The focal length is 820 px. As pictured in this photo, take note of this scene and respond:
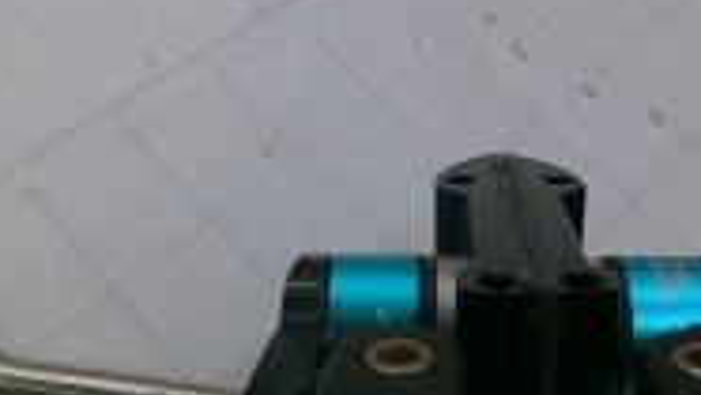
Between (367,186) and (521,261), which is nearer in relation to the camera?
(521,261)

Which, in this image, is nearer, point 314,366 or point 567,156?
point 314,366

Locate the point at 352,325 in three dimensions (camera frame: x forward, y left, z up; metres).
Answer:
(0.082, 0.000, -0.013)

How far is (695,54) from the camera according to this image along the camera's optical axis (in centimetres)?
16.5

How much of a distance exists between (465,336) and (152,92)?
0.099 metres

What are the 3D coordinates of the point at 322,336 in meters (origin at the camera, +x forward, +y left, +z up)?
(0.082, 0.003, -0.014)

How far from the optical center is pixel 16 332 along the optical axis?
0.133 metres

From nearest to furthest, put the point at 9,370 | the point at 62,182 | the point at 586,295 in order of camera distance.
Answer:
1. the point at 586,295
2. the point at 9,370
3. the point at 62,182

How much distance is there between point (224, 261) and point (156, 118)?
0.033 meters

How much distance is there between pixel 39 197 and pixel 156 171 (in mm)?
20

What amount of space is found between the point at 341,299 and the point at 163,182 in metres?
0.073

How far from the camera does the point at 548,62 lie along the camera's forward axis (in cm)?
16.3

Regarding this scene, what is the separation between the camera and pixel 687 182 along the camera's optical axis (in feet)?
0.489

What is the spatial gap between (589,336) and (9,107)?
0.394 feet

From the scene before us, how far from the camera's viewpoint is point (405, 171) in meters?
0.149

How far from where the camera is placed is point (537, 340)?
75 mm

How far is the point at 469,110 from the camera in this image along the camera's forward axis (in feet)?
0.513

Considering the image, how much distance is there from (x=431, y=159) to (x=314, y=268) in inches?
2.73

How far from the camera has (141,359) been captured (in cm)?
13.1

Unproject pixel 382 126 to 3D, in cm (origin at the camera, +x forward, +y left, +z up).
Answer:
(15.4, -0.6, 1.3)

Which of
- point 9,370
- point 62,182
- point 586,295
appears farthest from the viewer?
point 62,182

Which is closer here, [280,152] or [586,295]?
[586,295]

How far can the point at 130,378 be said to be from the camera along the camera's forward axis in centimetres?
11.9
